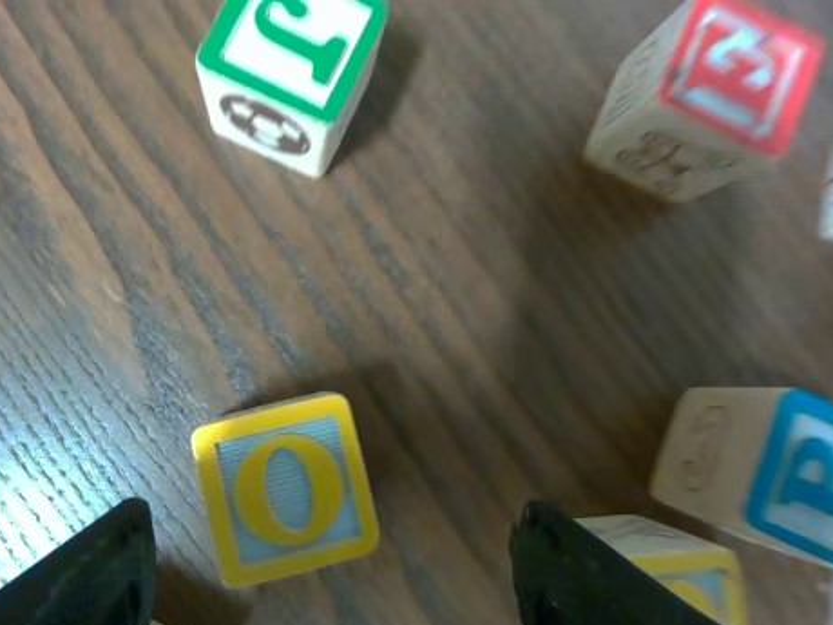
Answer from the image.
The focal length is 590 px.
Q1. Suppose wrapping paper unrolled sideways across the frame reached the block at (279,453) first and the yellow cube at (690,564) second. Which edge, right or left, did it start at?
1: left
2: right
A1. 1

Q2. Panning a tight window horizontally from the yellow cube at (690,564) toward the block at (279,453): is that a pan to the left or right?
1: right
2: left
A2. 2

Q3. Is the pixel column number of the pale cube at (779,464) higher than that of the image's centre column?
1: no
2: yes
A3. 2

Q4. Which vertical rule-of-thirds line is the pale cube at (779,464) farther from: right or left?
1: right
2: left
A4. 2

